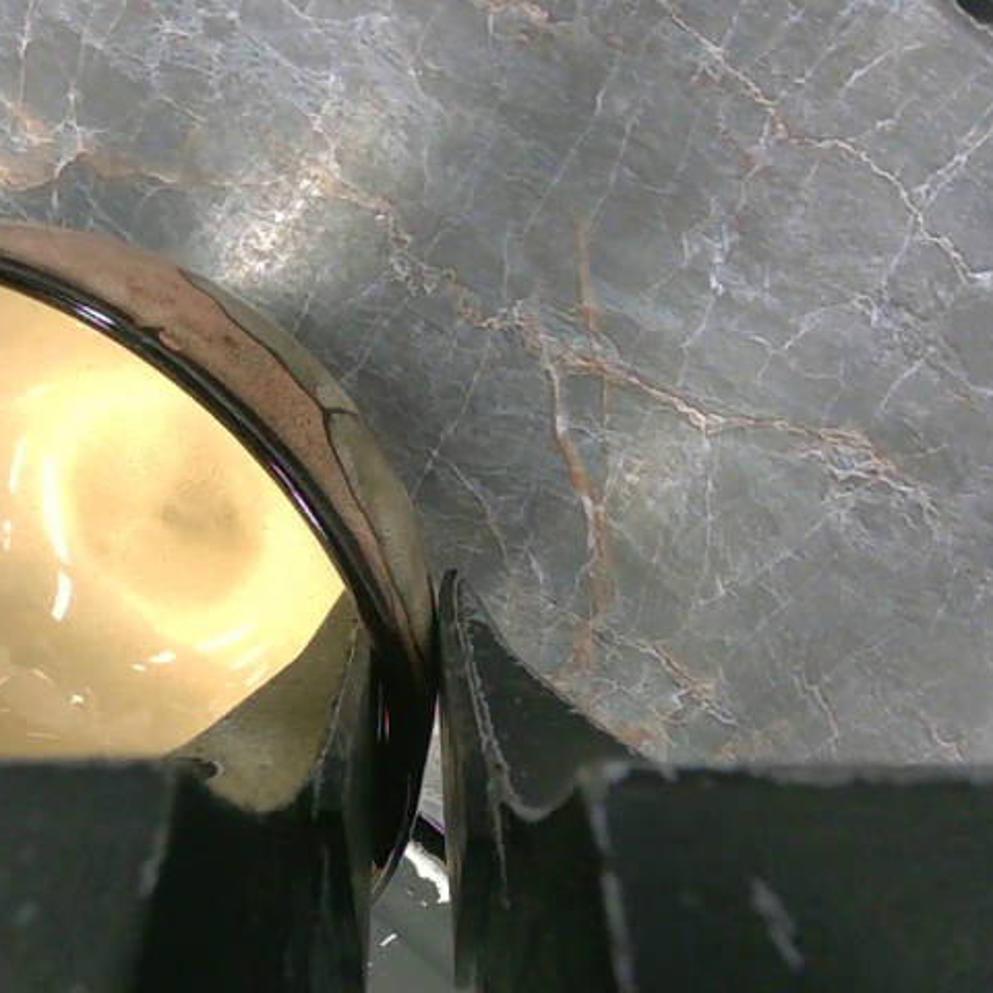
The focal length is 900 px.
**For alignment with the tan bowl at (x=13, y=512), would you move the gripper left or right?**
left

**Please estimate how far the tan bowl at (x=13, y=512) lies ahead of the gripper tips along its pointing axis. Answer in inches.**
1.0 inches

